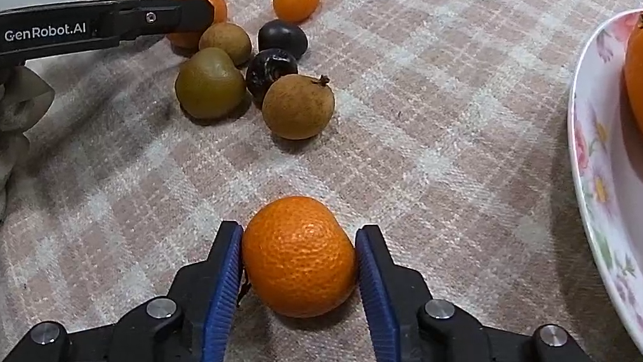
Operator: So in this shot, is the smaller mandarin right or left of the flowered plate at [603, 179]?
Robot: left
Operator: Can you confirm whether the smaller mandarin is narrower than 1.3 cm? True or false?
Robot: False.
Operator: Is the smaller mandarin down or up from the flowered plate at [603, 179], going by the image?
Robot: down
